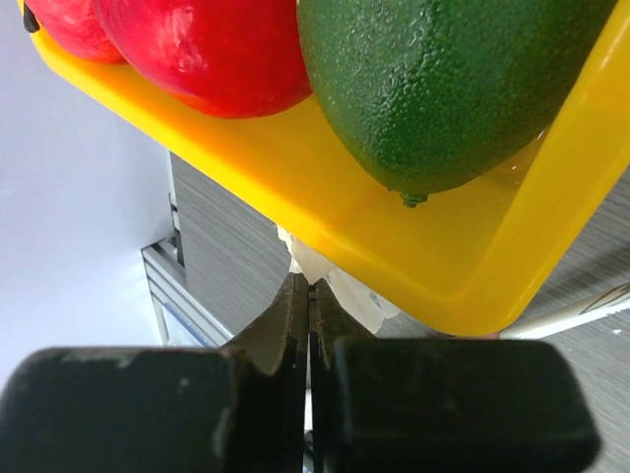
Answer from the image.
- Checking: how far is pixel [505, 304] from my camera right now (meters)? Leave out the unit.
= 0.081
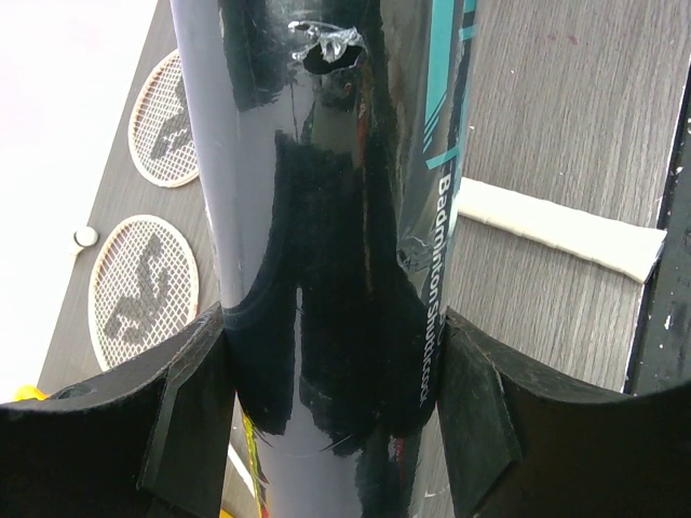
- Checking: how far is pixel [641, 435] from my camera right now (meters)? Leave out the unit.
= 0.047
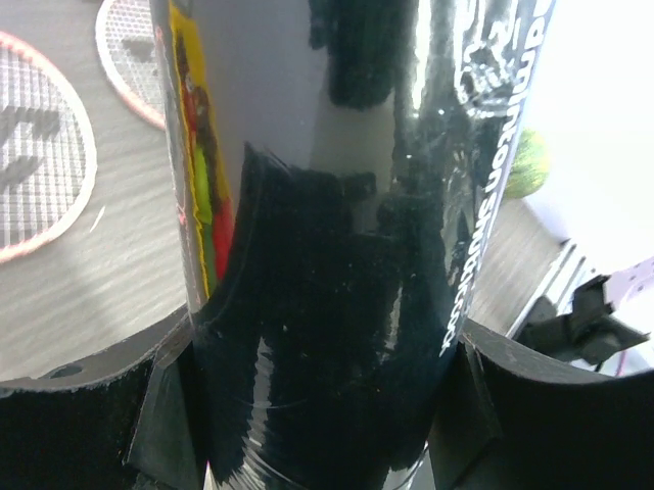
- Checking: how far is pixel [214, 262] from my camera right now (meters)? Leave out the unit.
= 0.069
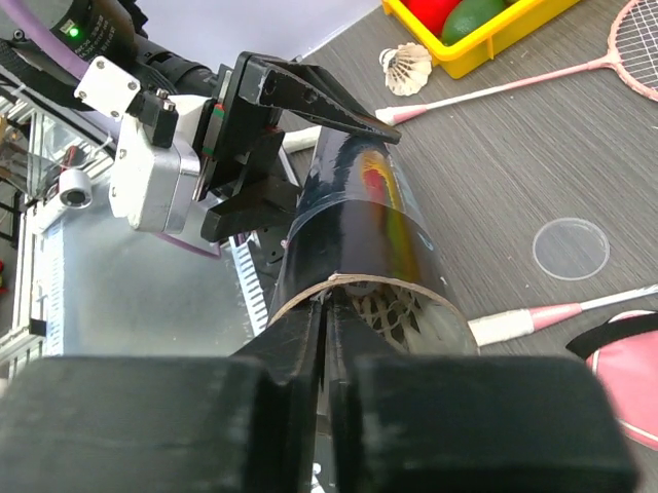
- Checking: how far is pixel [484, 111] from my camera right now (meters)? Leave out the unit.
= 0.496
